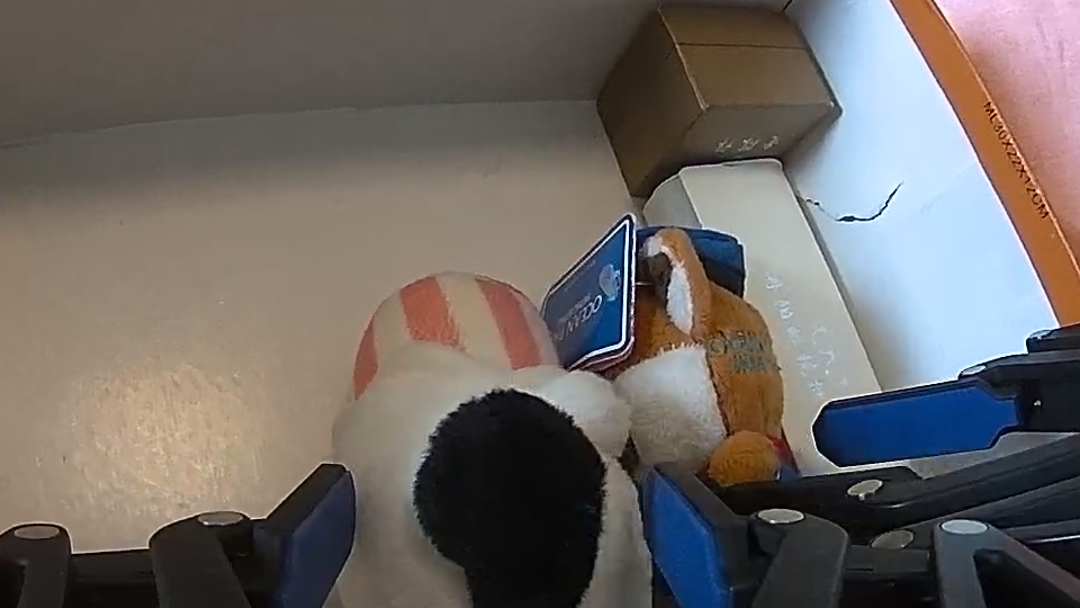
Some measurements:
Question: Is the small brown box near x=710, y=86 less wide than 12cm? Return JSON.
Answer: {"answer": true}

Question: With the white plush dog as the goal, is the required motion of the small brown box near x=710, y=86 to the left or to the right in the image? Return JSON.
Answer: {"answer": "left"}

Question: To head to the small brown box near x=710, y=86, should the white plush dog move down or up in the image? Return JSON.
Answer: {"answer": "up"}

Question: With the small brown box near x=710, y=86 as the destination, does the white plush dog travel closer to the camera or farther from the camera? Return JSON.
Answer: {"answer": "farther"}

